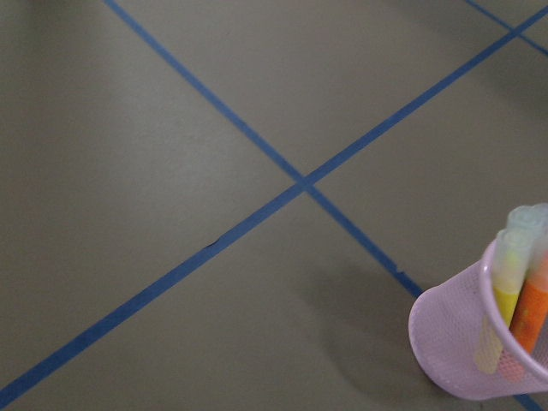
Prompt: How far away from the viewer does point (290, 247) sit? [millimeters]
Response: 308 millimeters from the camera.

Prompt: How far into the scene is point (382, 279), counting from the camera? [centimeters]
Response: Looks like 30.7 centimeters.

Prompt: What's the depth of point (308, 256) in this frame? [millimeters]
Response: I'd say 307 millimeters.

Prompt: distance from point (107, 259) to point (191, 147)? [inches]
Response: It's about 4.5 inches.

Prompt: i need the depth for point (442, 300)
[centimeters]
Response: Depth: 26.0 centimeters.

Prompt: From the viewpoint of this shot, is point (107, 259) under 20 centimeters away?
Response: no

